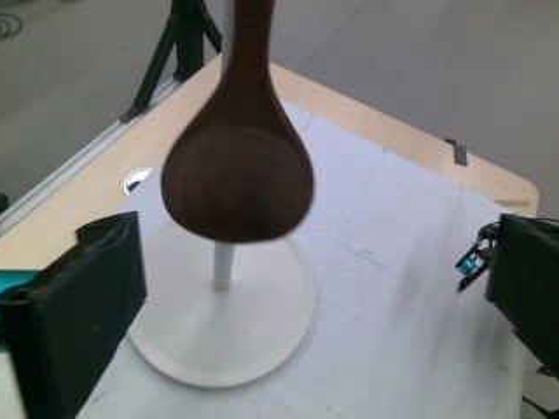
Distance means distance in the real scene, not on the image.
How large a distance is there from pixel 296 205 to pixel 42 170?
1.266 metres

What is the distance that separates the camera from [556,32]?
85.66 inches

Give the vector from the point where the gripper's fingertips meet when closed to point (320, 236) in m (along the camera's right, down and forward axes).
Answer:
(0.043, 0.027, 0.366)

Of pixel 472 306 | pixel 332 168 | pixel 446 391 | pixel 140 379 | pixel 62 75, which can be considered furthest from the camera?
pixel 62 75

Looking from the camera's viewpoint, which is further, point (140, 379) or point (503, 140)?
point (503, 140)

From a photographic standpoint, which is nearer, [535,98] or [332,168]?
[332,168]

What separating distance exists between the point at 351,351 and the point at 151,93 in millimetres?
1221

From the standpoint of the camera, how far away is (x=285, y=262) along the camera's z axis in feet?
1.450

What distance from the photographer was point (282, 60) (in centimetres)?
167.8

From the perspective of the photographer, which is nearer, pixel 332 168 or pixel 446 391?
pixel 446 391

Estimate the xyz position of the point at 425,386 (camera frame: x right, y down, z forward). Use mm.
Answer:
(152, 185, 393)

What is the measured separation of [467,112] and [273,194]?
173.0 centimetres

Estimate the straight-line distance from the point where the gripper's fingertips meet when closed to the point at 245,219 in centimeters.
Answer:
7.6

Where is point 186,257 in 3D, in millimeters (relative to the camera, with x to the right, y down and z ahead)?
(-105, 54, 427)

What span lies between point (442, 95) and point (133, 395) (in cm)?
173.8

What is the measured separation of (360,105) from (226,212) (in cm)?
53.5

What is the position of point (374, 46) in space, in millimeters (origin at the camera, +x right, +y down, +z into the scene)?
(465, -798, 1847)

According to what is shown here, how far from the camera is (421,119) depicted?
5.175ft

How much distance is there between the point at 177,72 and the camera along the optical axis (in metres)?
1.446

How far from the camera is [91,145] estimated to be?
4.158ft

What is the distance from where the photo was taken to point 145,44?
1613 mm

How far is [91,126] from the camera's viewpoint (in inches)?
51.99

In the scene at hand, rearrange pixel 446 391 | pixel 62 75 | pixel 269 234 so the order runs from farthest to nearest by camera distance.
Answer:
pixel 62 75
pixel 446 391
pixel 269 234

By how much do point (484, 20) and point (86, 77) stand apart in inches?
83.16

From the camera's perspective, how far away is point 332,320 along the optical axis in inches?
16.54

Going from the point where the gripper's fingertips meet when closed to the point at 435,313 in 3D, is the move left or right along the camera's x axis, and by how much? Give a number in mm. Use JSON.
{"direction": "right", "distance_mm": 174}

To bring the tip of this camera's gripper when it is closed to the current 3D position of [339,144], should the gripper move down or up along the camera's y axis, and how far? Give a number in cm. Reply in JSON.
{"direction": "up", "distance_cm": 10.7}
